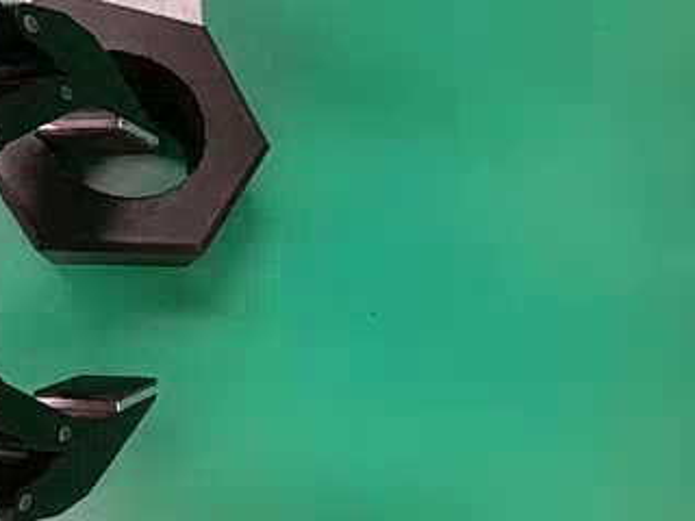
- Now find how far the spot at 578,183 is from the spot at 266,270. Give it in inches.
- Just about 9.1 inches.
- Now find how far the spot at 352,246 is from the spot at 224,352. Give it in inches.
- Just about 3.2 inches.
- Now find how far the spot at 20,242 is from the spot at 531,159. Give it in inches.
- Just about 11.0 inches.
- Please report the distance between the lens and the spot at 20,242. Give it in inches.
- Approximately 7.1 inches.
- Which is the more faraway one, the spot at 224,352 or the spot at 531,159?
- The more distant is the spot at 531,159.
